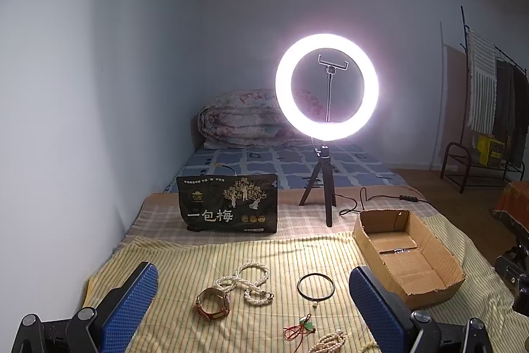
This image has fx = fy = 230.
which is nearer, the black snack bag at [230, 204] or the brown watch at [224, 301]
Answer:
the brown watch
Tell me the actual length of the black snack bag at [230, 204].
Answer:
23.5 centimeters
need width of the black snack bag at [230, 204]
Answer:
13.7 centimeters
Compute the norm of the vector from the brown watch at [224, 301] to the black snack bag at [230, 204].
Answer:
24.2 centimeters
